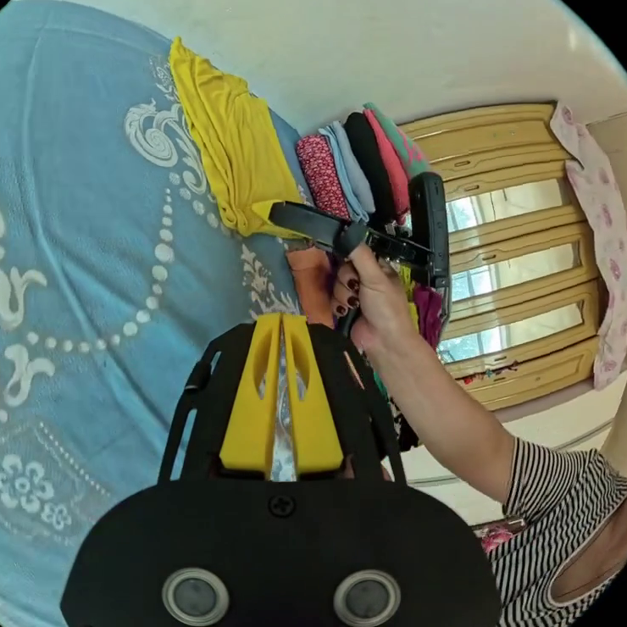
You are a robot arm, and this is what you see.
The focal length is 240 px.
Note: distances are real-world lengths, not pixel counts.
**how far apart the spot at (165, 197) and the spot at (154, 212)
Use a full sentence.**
Between the spot at (165, 197) and the spot at (154, 212), the distance is 0.033 meters.

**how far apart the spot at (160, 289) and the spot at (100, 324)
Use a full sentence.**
Between the spot at (160, 289) and the spot at (100, 324), the distance is 0.078 meters.

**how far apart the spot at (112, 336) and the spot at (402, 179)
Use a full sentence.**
Between the spot at (112, 336) and the spot at (402, 179), the distance is 1.024 meters.

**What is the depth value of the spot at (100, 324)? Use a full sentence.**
The z-distance from the camera to the spot at (100, 324) is 0.146 meters.

